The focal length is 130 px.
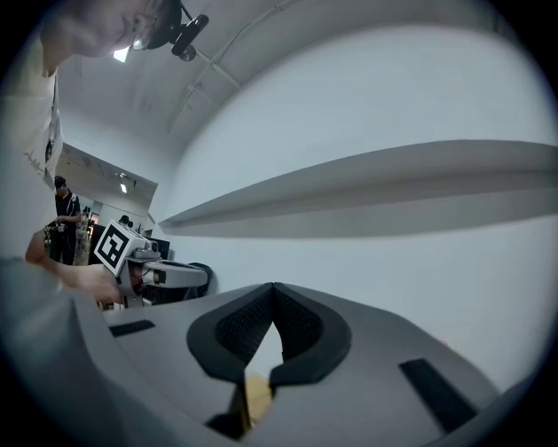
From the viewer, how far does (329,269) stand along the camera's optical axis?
0.387 meters

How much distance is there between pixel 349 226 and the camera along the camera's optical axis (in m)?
0.383

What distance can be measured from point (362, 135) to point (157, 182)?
10.530 ft

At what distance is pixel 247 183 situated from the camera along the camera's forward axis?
44.9 centimetres

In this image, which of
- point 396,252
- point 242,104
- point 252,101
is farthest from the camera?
point 242,104

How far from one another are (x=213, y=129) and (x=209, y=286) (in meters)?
1.448

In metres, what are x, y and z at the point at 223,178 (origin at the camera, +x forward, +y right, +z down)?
(0.589, -0.265, -0.212)

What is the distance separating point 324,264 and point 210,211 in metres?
0.756

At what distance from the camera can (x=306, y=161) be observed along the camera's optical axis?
323mm

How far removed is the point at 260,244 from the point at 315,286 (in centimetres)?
28.6

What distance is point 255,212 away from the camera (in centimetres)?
64.6

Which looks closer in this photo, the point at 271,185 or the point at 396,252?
the point at 396,252

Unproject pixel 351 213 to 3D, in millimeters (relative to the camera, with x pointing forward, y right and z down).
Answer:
(386, 226, -31)

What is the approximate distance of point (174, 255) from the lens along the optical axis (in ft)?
4.385

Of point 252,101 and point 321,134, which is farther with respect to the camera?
point 252,101

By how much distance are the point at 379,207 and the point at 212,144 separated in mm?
1174

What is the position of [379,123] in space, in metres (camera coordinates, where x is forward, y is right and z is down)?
(0.227, 0.238, -0.234)

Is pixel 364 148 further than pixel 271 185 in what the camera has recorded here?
No

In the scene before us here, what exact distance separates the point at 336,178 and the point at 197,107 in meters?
2.716

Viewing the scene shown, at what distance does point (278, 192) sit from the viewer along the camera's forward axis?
477 millimetres

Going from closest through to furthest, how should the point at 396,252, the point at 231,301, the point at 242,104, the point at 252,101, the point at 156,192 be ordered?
the point at 231,301 < the point at 396,252 < the point at 252,101 < the point at 242,104 < the point at 156,192

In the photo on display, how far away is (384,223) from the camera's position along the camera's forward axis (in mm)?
324

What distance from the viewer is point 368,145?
0.235 metres
